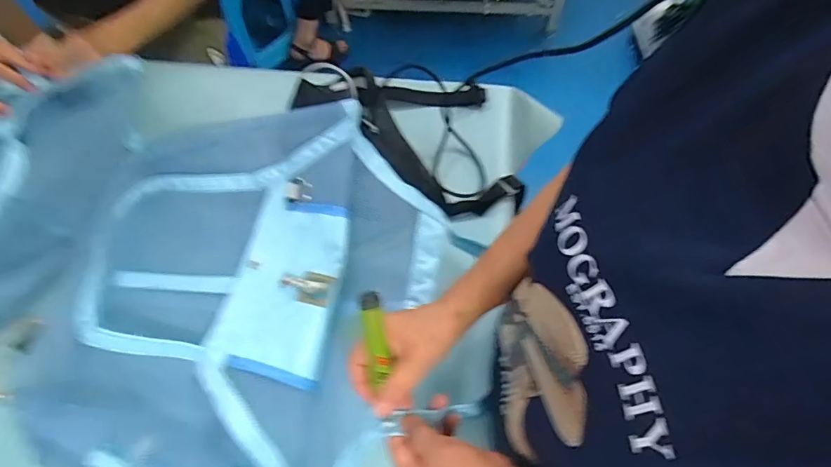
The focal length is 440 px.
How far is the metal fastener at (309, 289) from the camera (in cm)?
49.6
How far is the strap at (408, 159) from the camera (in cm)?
61.0
